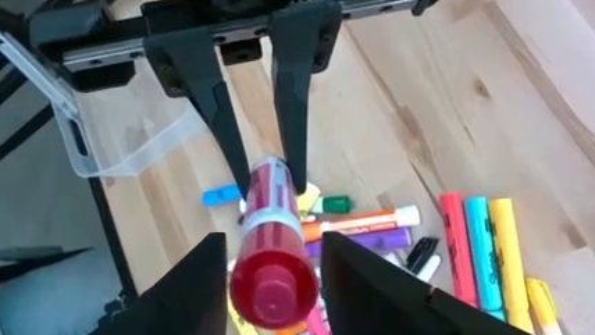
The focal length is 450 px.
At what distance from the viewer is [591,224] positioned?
0.39m

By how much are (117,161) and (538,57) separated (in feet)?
1.58

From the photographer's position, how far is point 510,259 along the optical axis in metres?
0.39

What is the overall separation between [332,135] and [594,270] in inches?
9.70

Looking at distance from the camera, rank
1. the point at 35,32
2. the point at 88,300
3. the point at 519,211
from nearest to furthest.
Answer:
the point at 35,32, the point at 519,211, the point at 88,300

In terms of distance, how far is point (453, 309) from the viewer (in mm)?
70

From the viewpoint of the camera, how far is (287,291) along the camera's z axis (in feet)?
0.30

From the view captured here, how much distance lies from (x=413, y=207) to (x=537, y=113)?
129 mm

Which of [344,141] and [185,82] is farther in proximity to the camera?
[344,141]

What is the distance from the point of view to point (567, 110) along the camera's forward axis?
40.4cm

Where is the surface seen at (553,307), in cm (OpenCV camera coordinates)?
(20.6, 11.4, 38.9)

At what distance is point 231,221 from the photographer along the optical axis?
1.669 feet

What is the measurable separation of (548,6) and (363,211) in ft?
0.78

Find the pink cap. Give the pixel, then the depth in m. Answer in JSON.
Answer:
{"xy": [273, 285], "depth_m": 0.091}

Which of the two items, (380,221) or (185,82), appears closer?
(185,82)

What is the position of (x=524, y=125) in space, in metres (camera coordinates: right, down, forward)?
(0.193, -0.035, 0.414)

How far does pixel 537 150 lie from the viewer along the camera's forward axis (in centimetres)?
40.8

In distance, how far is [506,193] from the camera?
0.41 meters
